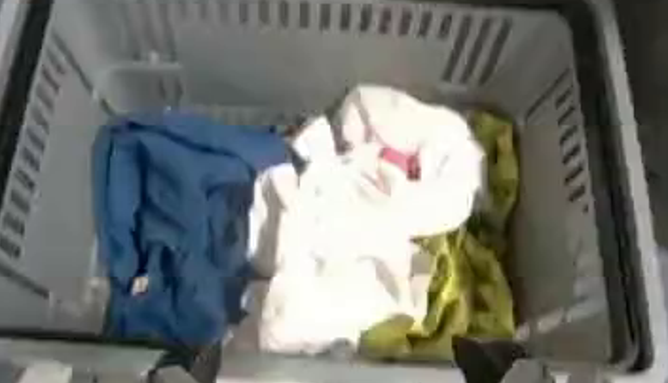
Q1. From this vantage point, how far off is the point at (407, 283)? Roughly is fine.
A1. The camera is 522 millimeters from the point at (407, 283).

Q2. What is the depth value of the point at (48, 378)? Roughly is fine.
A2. The point at (48, 378) sits about 552 millimeters away.

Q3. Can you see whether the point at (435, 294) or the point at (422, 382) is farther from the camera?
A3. The farther one is the point at (435, 294).

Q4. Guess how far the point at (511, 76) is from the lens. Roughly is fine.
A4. Looks like 540 millimeters.

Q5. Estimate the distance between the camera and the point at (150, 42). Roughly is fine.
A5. 538 millimeters, roughly.

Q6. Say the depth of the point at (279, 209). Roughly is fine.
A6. 503 millimeters.

